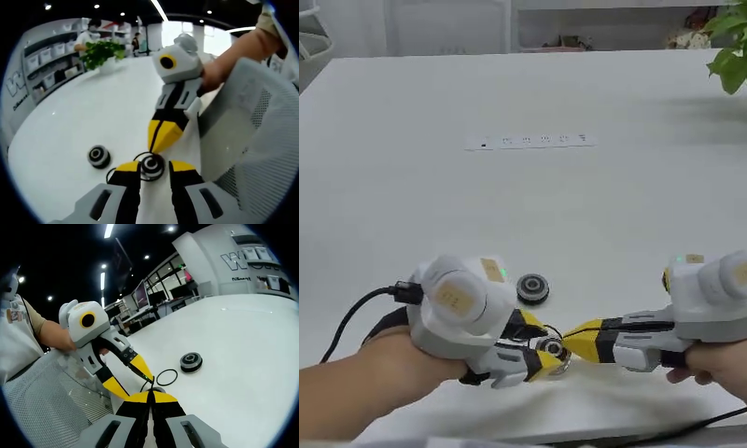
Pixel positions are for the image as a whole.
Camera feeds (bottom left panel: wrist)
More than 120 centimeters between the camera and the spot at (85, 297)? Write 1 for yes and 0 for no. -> 1
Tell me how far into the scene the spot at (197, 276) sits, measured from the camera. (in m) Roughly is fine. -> The spot at (197, 276) sits about 1.79 meters away.
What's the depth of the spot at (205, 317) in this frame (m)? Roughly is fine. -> Looks like 0.38 meters.
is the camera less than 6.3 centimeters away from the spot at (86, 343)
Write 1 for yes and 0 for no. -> 0
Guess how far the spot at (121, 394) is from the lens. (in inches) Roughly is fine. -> Around 5 inches.
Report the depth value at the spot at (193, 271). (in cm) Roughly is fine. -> I'd say 182 centimeters.
